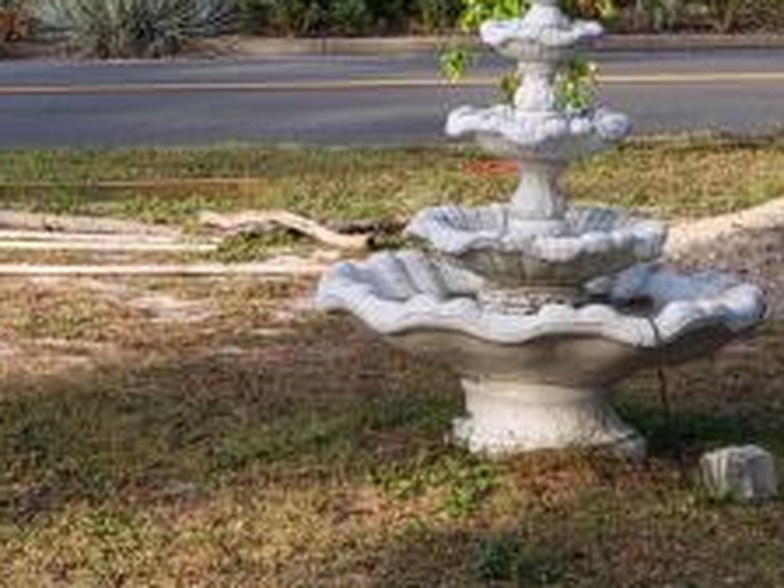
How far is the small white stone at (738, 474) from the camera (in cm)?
691.0
